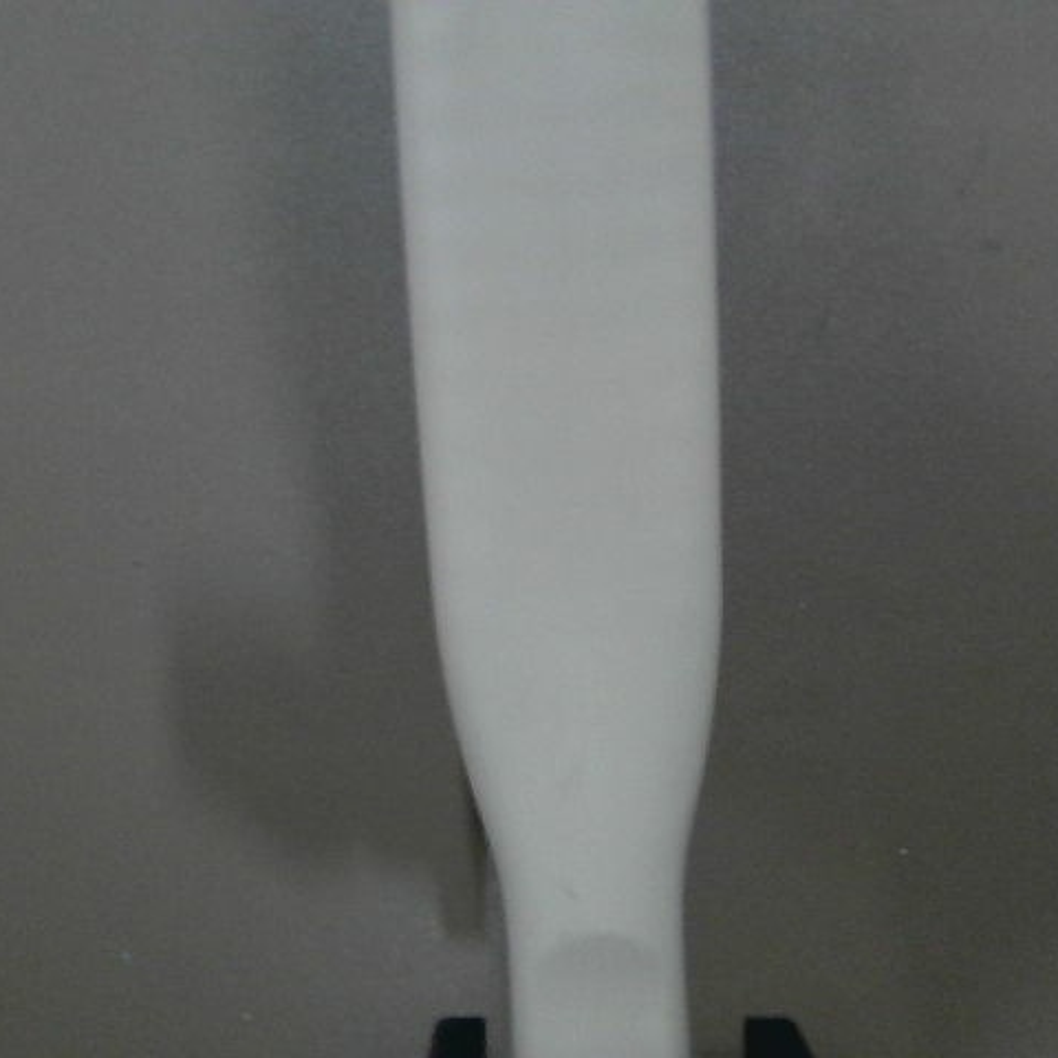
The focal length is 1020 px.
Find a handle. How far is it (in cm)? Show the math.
Location: (565, 441)
Opposite edges: (427, 533), (720, 522)
Size in the image = √((720 - 427)² + (533 - 522)²) = 293 px
True size ≈ 3.8 cm
Depth = focal length · true size / size in the image = 1020 · 3.8 / 293 = 13.2 cm
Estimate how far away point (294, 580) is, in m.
0.192
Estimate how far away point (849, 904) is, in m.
0.190
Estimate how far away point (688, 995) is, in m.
0.191
